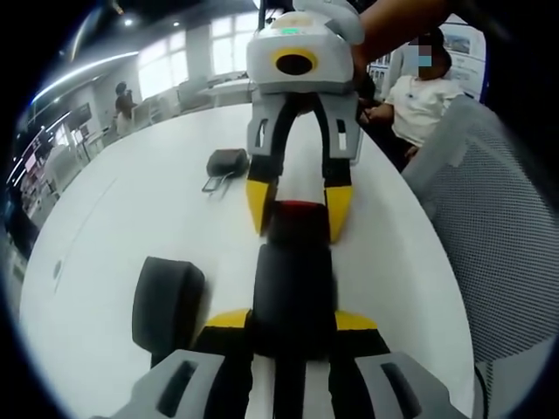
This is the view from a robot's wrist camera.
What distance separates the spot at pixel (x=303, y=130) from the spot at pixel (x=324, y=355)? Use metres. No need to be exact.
0.39 m
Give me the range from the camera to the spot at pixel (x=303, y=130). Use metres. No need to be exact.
0.36 m
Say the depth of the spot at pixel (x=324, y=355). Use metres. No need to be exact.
0.10 m
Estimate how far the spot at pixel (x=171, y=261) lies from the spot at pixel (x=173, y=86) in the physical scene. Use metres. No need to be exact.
4.29 m
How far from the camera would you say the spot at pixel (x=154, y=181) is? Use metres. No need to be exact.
0.25 m
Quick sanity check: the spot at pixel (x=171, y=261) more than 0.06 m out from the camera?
yes
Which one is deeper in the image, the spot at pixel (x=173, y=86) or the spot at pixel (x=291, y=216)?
the spot at pixel (x=173, y=86)
